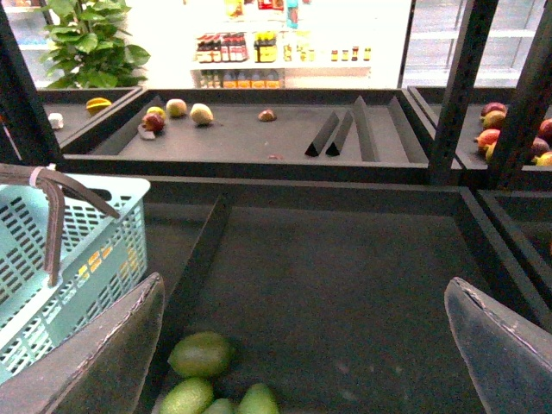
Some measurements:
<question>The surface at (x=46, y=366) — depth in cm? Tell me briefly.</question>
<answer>The estimated depth of the surface at (x=46, y=366) from the camera is 6.4 centimeters.</answer>
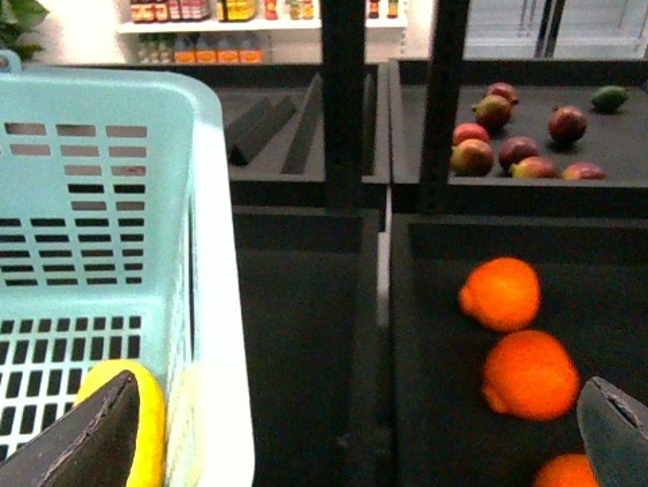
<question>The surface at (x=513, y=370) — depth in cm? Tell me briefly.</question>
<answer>The estimated depth of the surface at (x=513, y=370) from the camera is 53.2 centimeters.</answer>
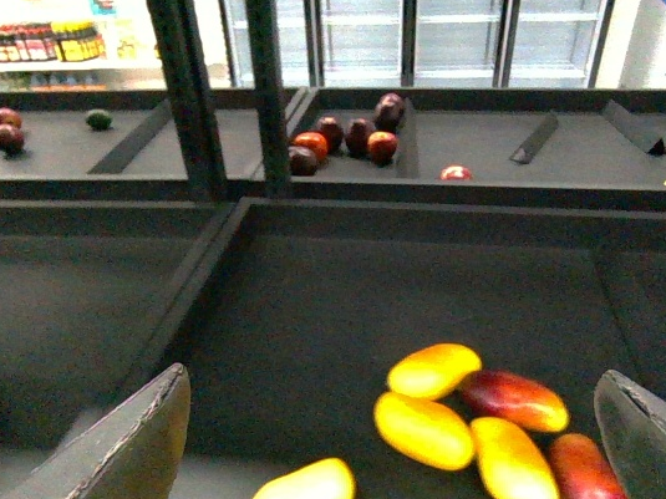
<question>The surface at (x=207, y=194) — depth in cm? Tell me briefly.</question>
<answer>The estimated depth of the surface at (x=207, y=194) from the camera is 91.4 centimeters.</answer>
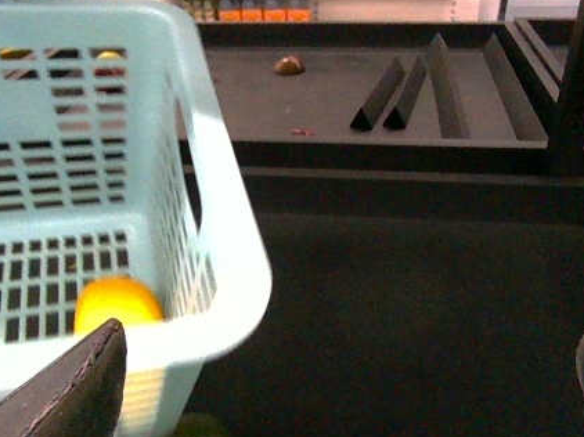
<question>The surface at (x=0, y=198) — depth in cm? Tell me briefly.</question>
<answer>The estimated depth of the surface at (x=0, y=198) from the camera is 43.3 centimeters.</answer>
